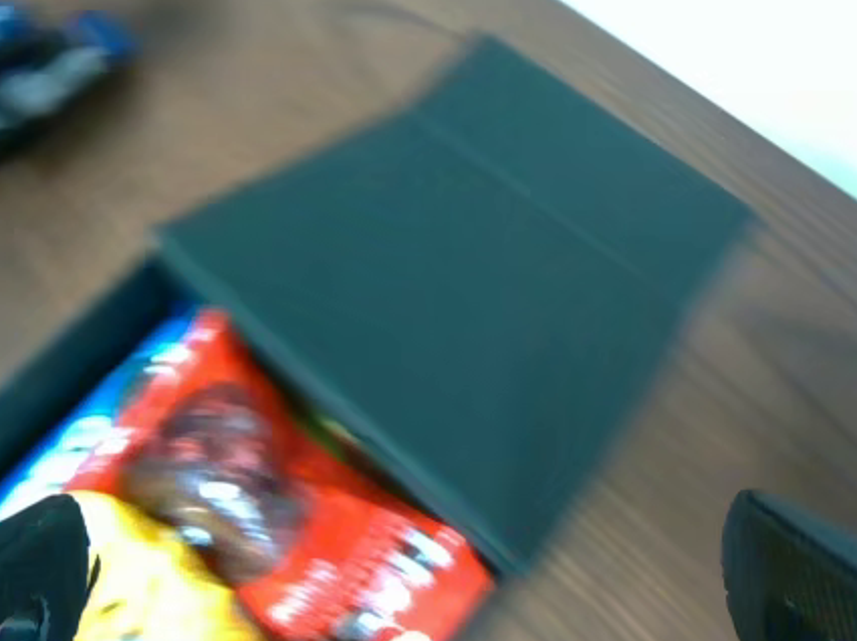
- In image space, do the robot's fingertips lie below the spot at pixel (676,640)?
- No.
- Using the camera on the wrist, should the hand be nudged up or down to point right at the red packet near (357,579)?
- Direction: down.
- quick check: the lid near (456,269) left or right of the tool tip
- Right!
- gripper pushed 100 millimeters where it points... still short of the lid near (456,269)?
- yes
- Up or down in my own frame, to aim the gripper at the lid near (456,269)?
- Move the gripper down.
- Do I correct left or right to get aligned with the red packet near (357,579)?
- Confirmed: left.
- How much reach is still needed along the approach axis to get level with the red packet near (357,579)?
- The red packet near (357,579) is 109 millimeters ahead.
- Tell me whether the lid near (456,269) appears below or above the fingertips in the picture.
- In the picture, the lid near (456,269) is above the fingertips.
